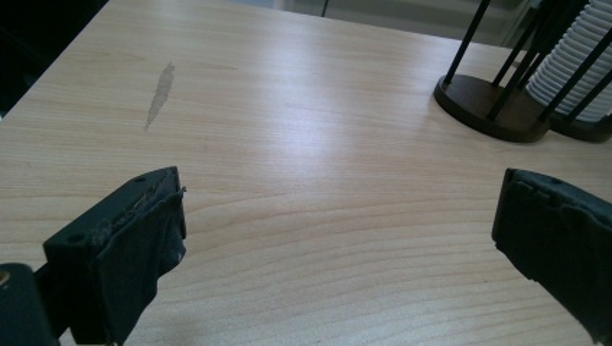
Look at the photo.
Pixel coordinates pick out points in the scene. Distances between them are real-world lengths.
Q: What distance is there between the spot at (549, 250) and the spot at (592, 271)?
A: about 1.0cm
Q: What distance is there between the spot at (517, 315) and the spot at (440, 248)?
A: about 4.2cm
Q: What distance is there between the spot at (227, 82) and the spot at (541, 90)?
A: about 31.6cm
